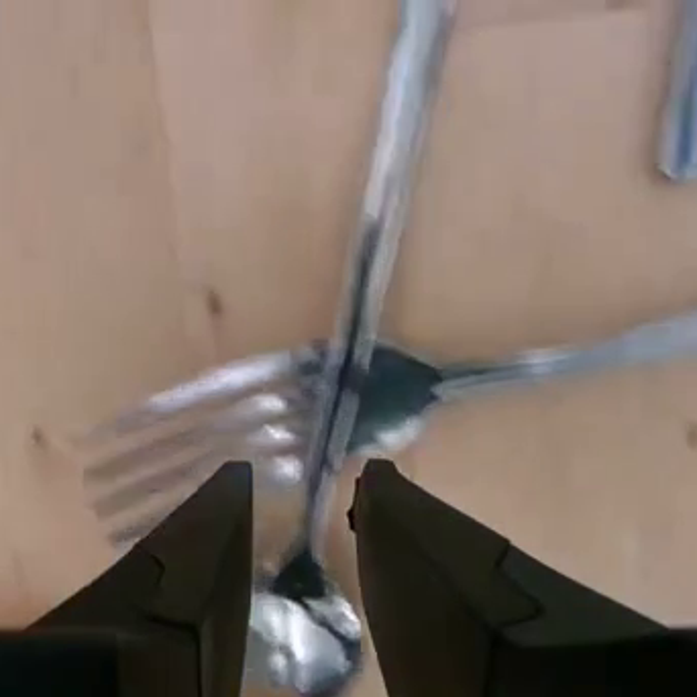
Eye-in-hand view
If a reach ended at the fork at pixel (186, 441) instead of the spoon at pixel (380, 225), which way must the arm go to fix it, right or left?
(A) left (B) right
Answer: B
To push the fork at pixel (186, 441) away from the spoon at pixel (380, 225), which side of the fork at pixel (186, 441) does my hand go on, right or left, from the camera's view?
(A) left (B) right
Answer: B
